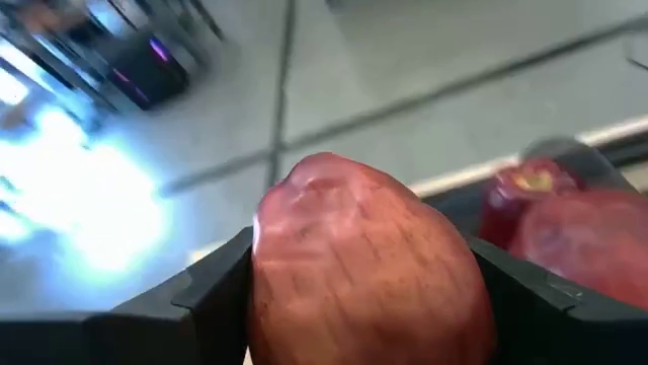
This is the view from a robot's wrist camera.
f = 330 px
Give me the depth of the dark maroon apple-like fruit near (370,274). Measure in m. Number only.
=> 0.07
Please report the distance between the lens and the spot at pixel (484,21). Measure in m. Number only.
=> 1.71
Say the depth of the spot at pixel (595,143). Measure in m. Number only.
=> 0.26
